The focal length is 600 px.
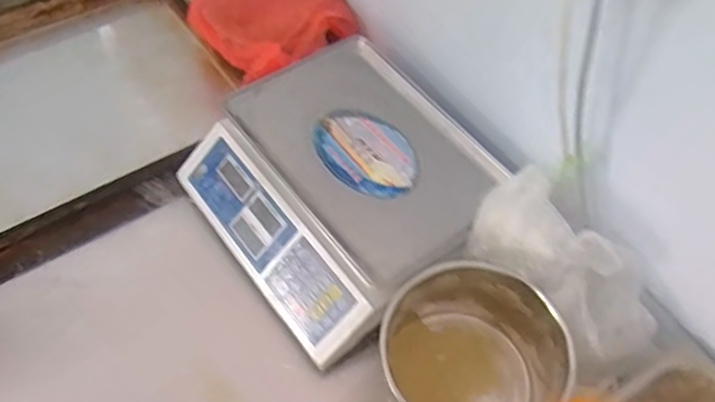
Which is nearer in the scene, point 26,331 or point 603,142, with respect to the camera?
point 603,142

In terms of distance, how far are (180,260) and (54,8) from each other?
50.3 cm

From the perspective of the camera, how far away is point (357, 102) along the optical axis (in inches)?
31.76

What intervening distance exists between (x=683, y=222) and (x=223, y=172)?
555 millimetres

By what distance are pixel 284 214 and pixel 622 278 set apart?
0.39 metres

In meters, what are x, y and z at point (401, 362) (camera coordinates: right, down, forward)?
(0.053, 0.194, 0.718)

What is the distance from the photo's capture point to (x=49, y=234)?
80.1 centimetres

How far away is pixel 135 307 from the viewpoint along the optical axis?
2.507ft

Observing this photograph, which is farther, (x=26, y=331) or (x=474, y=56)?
(x=474, y=56)

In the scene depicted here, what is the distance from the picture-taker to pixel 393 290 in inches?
26.05

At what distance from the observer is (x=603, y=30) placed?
56.8 cm

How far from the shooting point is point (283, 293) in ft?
2.38

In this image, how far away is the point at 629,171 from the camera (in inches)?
27.61

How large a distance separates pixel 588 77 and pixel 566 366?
291mm

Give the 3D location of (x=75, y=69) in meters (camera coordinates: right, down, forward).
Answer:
(-0.434, -0.202, 0.939)

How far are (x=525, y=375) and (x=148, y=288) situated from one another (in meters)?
0.48

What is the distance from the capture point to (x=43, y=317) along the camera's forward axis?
0.74 m

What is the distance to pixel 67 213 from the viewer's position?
2.574 ft

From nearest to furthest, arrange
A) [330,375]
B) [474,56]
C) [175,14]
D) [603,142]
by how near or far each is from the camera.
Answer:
1. [603,142]
2. [330,375]
3. [175,14]
4. [474,56]

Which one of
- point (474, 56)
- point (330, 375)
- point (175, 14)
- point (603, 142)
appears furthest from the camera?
point (474, 56)

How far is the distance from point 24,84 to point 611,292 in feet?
2.94

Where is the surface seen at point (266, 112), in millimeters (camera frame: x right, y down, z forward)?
(-117, -113, 783)

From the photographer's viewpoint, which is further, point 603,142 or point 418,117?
point 418,117
